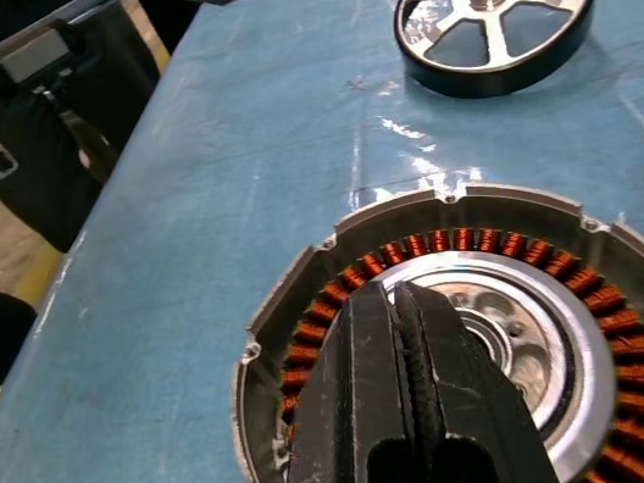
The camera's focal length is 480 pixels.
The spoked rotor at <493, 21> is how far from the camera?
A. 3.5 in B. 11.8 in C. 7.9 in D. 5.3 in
C
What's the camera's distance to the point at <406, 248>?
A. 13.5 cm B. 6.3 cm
A
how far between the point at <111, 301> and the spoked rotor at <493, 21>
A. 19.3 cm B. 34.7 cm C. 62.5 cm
A
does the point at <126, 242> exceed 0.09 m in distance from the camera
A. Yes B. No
A
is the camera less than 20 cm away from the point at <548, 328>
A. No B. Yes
B
